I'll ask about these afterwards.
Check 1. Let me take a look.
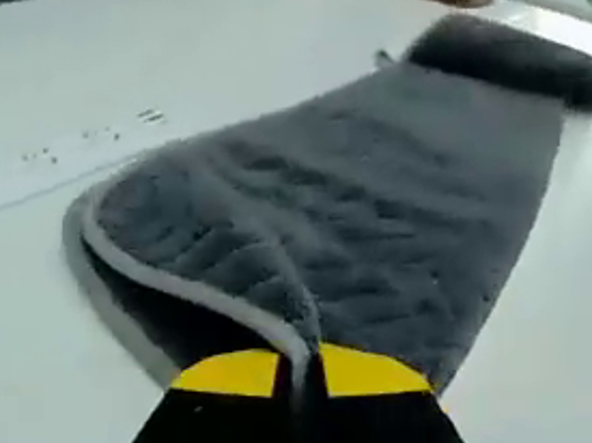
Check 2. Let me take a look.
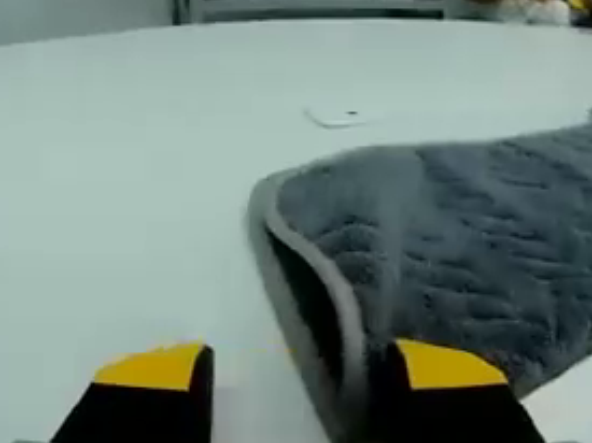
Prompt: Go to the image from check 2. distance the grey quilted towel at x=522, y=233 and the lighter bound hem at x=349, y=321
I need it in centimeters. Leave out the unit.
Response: 11.0

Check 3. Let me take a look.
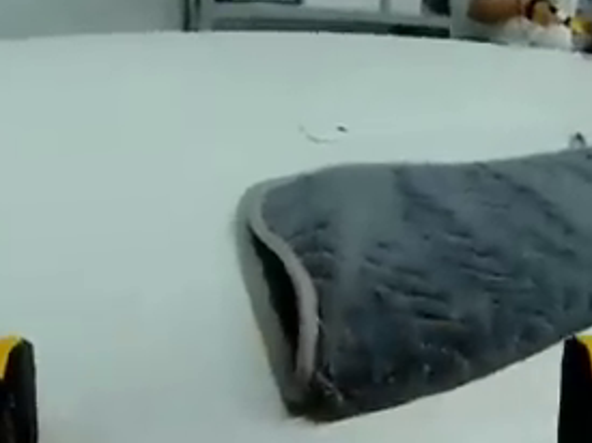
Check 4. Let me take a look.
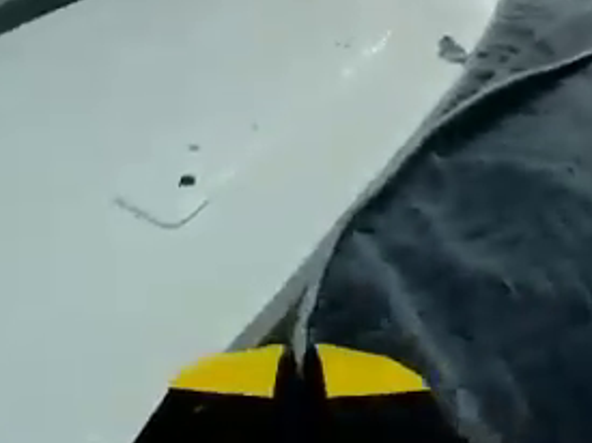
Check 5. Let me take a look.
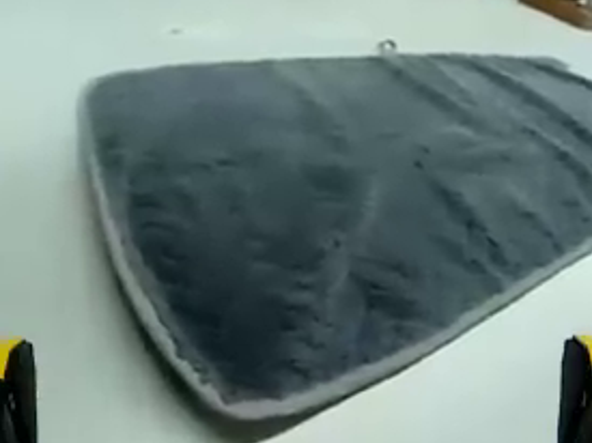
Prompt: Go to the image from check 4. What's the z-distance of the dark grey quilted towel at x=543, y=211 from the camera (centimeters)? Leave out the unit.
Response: 19.1

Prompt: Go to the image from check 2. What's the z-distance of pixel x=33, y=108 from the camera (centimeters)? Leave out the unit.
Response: 37.7

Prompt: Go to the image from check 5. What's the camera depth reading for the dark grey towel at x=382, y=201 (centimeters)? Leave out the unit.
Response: 27.6

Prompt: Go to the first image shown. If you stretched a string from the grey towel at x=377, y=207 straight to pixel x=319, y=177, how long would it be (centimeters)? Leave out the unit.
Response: 3.3

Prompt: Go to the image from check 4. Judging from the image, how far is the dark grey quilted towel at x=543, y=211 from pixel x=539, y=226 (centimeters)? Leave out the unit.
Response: 1.1

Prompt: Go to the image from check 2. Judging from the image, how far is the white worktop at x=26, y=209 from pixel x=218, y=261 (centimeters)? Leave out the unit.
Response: 12.1

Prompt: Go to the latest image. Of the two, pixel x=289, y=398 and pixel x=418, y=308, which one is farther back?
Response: pixel x=418, y=308

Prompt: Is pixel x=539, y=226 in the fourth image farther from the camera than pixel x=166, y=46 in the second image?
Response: no

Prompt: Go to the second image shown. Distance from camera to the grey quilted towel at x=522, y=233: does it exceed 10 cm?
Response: yes

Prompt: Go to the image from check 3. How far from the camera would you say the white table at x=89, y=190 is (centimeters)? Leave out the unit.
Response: 27.5

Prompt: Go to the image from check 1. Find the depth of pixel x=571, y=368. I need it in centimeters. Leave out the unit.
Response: 14.5

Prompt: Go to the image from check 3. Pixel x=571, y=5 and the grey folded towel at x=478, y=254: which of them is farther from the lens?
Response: pixel x=571, y=5

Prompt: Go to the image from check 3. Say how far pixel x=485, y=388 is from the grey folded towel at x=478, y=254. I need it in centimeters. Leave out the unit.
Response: 8.4

